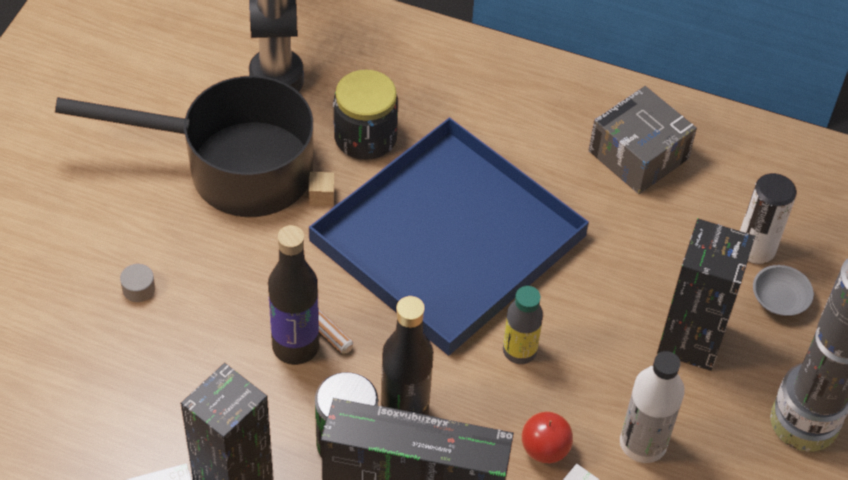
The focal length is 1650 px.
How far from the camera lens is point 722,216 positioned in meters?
2.221

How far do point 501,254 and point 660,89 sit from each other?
38.1 centimetres

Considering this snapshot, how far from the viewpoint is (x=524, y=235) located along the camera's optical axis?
2.185 m

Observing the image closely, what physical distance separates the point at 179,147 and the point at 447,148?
0.368 meters

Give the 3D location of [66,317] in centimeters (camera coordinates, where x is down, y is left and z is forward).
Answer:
(9.8, 45.3, 208.5)

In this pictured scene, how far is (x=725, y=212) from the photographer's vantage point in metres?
2.225

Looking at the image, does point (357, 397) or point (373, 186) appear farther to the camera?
point (373, 186)

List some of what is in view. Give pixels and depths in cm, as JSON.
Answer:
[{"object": "jar", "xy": [365, 114], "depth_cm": 217.7}, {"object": "bottle", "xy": [523, 326], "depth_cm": 200.1}]

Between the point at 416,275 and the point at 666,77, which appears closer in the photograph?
the point at 416,275

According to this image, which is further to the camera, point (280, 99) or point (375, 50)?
point (375, 50)

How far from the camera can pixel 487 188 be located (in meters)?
2.230

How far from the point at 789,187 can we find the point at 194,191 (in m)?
0.781

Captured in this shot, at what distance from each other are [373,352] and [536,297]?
0.751 ft

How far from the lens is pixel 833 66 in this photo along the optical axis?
129.92 inches

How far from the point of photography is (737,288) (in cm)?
192.7

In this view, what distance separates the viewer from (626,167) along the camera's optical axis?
2224mm

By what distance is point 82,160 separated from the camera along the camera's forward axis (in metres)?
2.235

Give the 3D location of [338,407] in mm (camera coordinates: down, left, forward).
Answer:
(175, 89, 1719)
